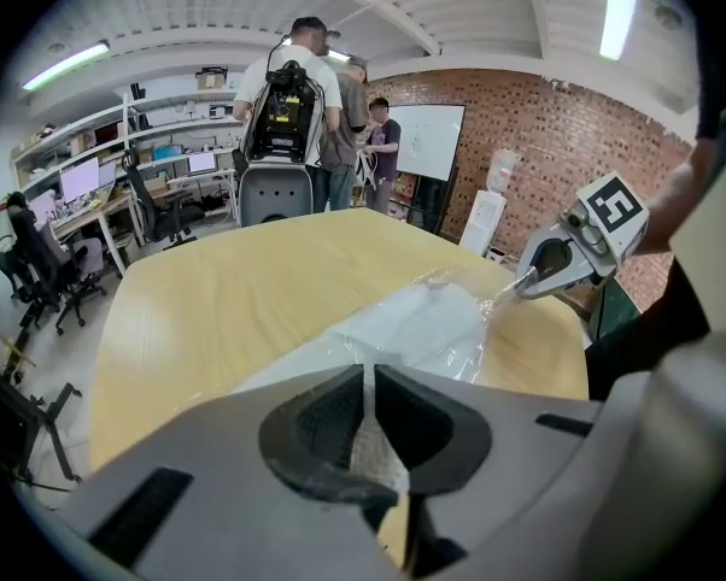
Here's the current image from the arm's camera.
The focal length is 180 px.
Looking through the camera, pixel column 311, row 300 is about 20.7 cm away.
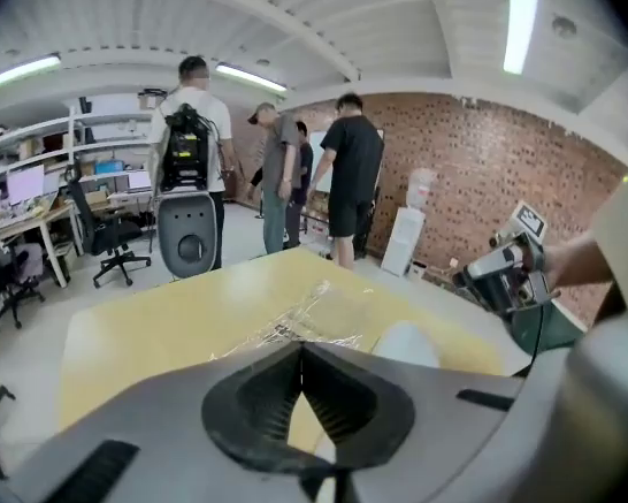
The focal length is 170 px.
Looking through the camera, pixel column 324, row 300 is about 34.3 cm away.
